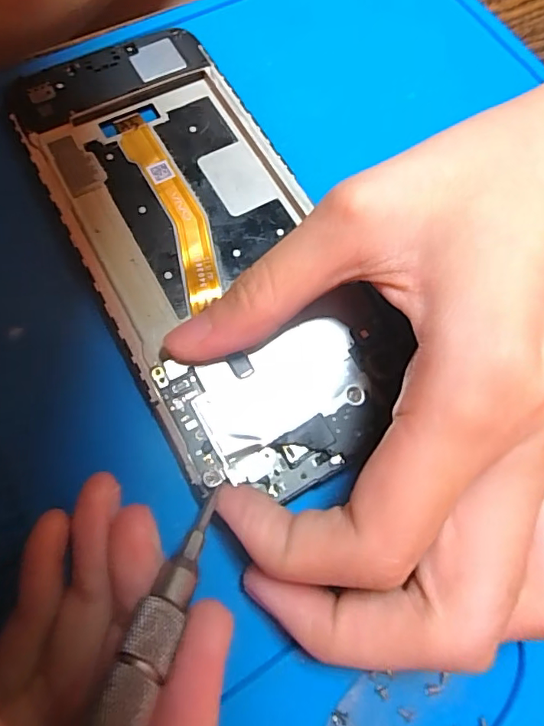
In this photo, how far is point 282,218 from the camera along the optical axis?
5.97 inches

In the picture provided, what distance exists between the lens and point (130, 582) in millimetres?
106

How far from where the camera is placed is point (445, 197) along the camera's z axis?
112mm

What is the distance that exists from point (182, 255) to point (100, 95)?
0.205 ft

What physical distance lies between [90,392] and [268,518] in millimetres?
57

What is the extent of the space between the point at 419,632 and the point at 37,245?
13.1 centimetres

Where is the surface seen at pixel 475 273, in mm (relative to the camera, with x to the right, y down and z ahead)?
(39, -18, 102)

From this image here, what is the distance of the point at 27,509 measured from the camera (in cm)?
12.5

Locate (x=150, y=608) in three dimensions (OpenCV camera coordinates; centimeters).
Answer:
(-2.3, 4.4, 10.0)

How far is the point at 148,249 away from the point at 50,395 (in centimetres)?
4.9

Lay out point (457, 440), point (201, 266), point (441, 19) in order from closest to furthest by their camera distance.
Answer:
point (457, 440)
point (201, 266)
point (441, 19)

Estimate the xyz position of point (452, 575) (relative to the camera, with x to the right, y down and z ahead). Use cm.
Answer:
(3.3, 3.8, 10.6)

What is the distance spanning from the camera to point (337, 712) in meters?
0.13

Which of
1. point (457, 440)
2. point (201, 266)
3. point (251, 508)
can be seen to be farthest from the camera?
point (201, 266)

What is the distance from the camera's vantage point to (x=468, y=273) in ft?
0.34

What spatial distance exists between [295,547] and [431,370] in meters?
0.04

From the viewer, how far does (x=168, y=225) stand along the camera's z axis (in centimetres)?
14.5

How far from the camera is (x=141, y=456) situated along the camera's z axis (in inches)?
5.23

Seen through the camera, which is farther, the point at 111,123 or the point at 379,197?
the point at 111,123

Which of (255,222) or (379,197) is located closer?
(379,197)

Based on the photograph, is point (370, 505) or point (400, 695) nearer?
point (370, 505)

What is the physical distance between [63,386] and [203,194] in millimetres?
70

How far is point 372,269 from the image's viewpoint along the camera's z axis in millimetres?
117
